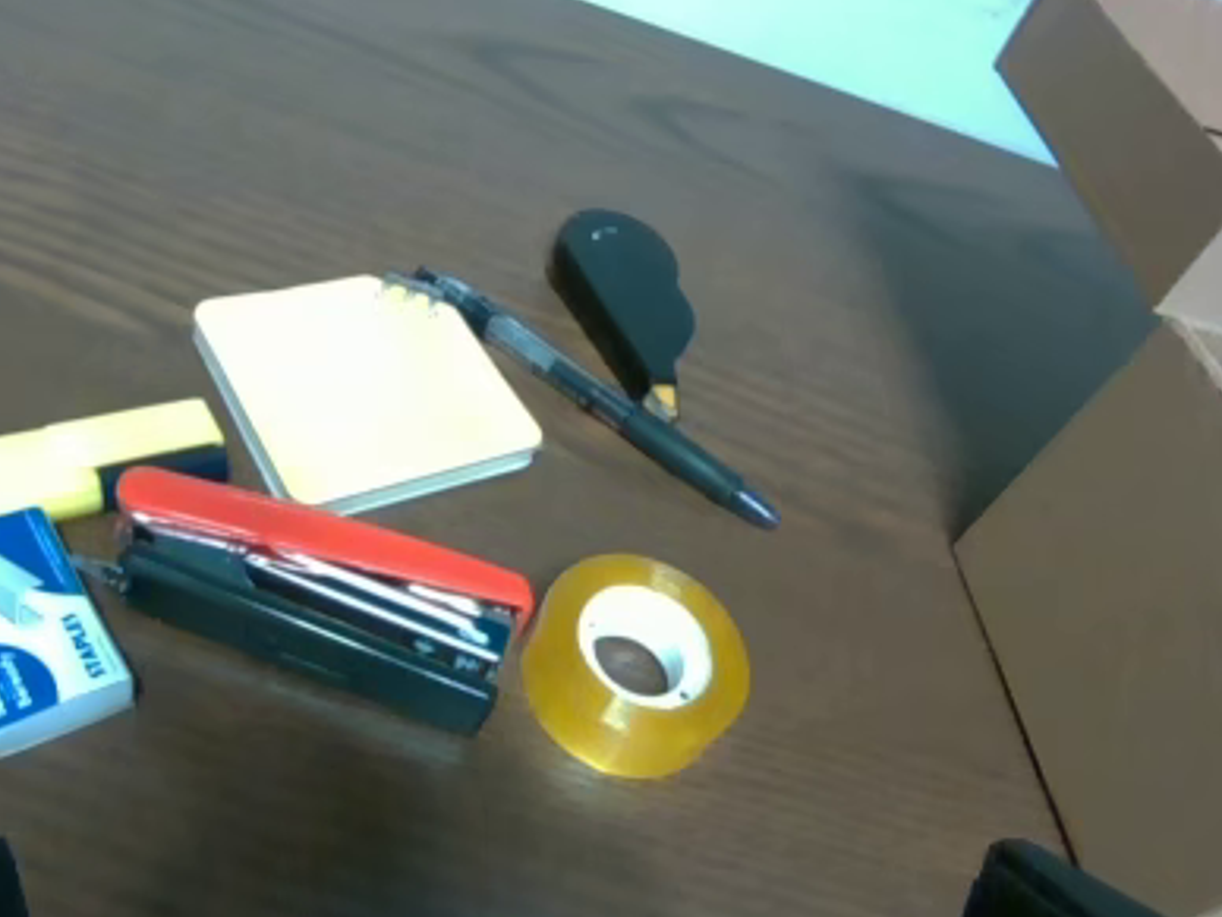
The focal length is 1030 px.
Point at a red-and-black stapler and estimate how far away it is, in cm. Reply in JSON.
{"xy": [363, 606], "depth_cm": 24.3}
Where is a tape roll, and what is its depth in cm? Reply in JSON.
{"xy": [628, 612], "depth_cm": 26.5}
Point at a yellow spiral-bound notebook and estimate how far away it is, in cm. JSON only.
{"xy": [376, 408], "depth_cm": 29.4}
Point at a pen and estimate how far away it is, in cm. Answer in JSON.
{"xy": [662, 445], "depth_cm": 32.3}
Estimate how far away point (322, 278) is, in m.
0.342
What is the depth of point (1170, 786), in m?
0.243
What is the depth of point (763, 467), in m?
0.342
